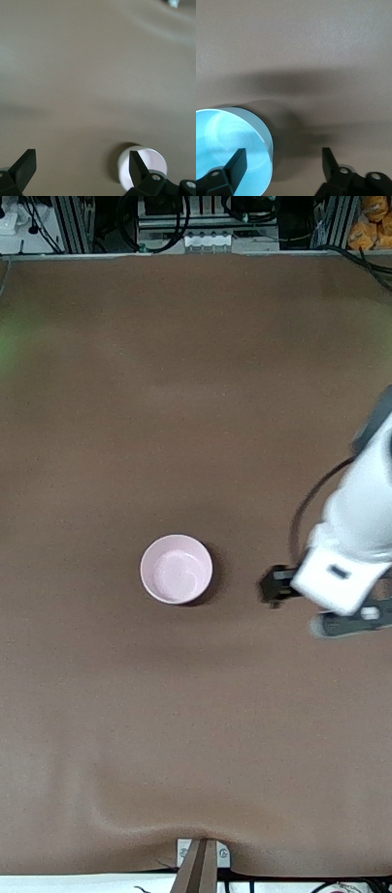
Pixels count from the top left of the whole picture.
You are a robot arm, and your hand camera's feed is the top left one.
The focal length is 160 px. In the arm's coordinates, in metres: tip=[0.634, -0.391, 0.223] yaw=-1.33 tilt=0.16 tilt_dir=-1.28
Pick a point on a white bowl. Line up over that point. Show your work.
White bowl: pixel (124, 173)
Spot straight below the gripper: (73, 118)
Gap right in the image ~ 0.110 m
Gap up in the image ~ -0.127 m
Image right, in the arm's axes = (cos(yaw), sin(yaw)) = (cos(-1.33), sin(-1.33)) = (0.238, -0.971)
Image up, in the arm's axes = (-sin(yaw), cos(yaw)) = (0.971, 0.238)
Move = gap right * image right + gap up * image up = 0.110 * (0.238, -0.971) + (-0.127) * (0.971, 0.238) = (-0.097, -0.137) m
Goal = tip + move = (0.634, -0.391) + (-0.097, -0.137) = (0.537, -0.528) m
Length of the move = sqrt((-0.097)**2 + (-0.137)**2) = 0.168 m
Lined up before the move (within 0.02 m)? 0.168 >= 0.02, so no
